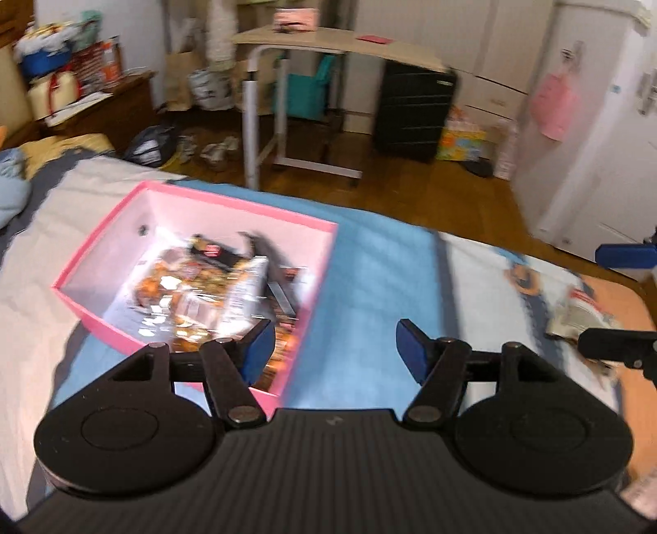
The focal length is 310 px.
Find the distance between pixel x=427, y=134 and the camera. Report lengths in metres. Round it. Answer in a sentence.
Pixel x=427, y=134 sits 1.4 meters from the camera.
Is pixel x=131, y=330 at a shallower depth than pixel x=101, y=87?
yes
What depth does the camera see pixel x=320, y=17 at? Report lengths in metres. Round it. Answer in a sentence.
In camera coordinates, pixel x=320, y=17 has a depth of 1.3 meters.
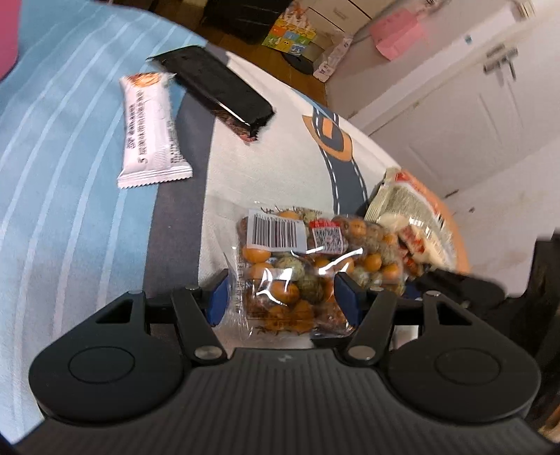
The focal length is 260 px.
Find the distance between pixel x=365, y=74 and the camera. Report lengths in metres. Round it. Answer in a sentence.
Pixel x=365, y=74 sits 1.2 meters from the camera.
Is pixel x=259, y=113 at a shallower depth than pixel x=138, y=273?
no
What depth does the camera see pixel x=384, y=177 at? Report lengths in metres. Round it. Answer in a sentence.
In camera coordinates, pixel x=384, y=177 has a depth of 0.3 meters.
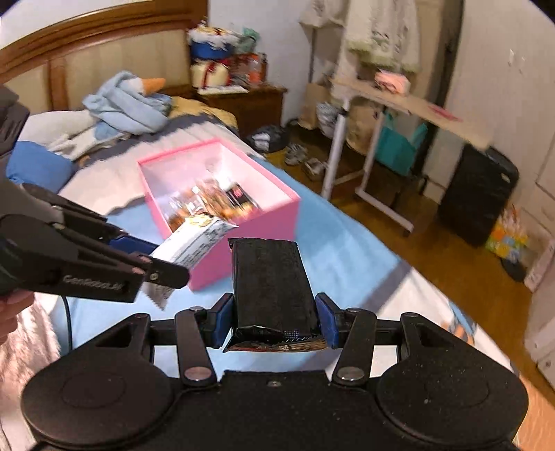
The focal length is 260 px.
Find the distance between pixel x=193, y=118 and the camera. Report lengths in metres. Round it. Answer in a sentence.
Pixel x=193, y=118 sits 0.9 meters from the camera.
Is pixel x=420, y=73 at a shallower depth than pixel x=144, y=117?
no
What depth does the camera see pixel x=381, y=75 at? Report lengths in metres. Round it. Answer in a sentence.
In camera coordinates, pixel x=381, y=75 has a depth of 0.8 meters.
